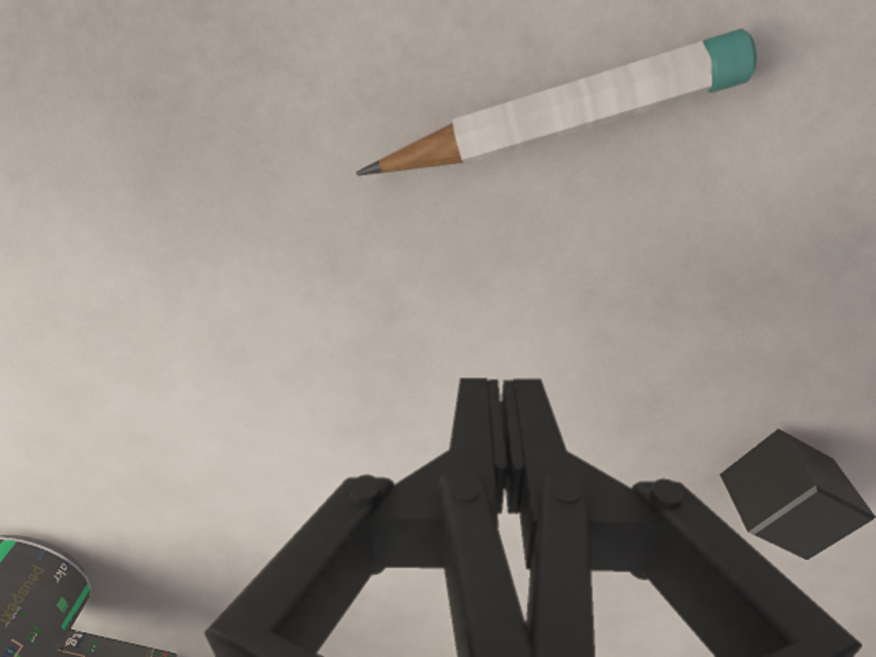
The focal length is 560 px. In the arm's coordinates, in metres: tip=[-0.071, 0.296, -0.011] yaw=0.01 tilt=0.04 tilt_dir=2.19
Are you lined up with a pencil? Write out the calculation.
Pencil: at (582, 104)
Where the gripper would land: (490, 277)
Gap right in the picture ≈ 0.016 m
Gap up in the picture ≈ 0.048 m
Picture right, in the arm's axes = (cos(yaw), sin(yaw)) = (cos(0.01), sin(0.01)) = (1.000, 0.010)
Picture up, in the arm's axes = (-sin(yaw), cos(yaw)) = (-0.010, 1.000)
Move = gap right × picture right + gap up × picture up = 0.016 × (1.000, 0.010) + 0.048 × (-0.010, 1.000) = (0.016, 0.048) m
Target = tip + move = (-0.071, 0.296) + (0.016, 0.048) = (-0.055, 0.344) m
Length of the move = √(0.016² + 0.048²) = 0.051 m
Lined up (within 0.02 m)? 0.051 ≥ 0.02, so no
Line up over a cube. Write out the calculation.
Cube: at (794, 496)
Where the gripper would land: (490, 277)
Gap right in the picture ≈ 0.091 m
Gap up in the picture ≈ -0.059 m
Picture right, in the arm's axes = (cos(yaw), sin(yaw)) = (cos(0.01), sin(0.01)) = (1.000, 0.010)
Picture up, in the arm's axes = (-sin(yaw), cos(yaw)) = (-0.010, 1.000)
Move = gap right × picture right + gap up × picture up = 0.091 × (1.000, 0.010) + (-0.059) × (-0.010, 1.000) = (0.092, -0.058) m
Target = tip + move = (-0.071, 0.296) + (0.092, -0.058) = (0.021, 0.238) m
Length of the move = √(0.092² + (-0.058)²) = 0.109 m
Lined up to begin with (within 0.02 m)? 0.109 ≥ 0.02, so no
